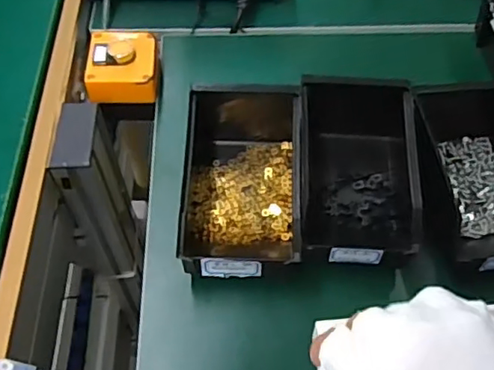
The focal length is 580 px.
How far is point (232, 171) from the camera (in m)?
0.504
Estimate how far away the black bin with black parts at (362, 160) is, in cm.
54.5
